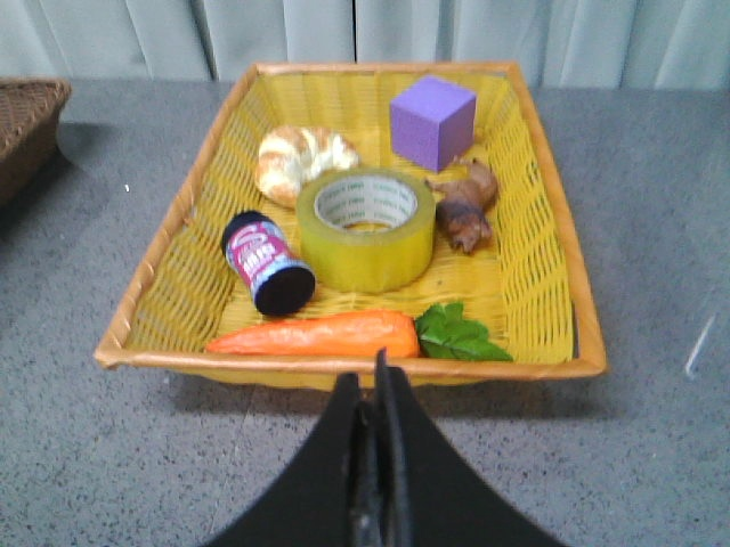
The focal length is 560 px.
How far must the end effector move forward until its tips are level with the tape in cm?
38 cm
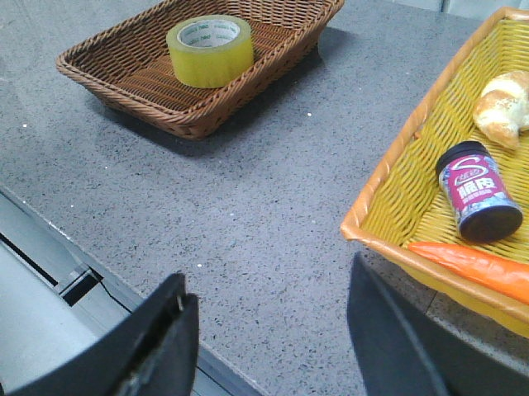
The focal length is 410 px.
How far must the end effector move forward until its tips are level with the yellow basket at [401, 208] in cm?
22 cm
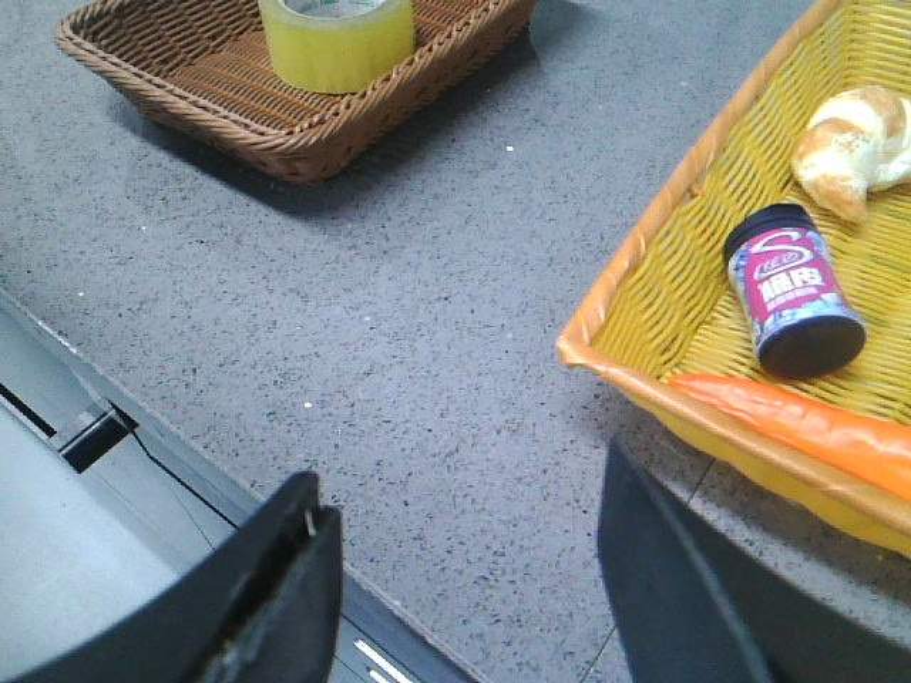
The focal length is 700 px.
How far must the end effector move forward until its tips are level with the yellow basket at [659, 316] in cm?
23 cm
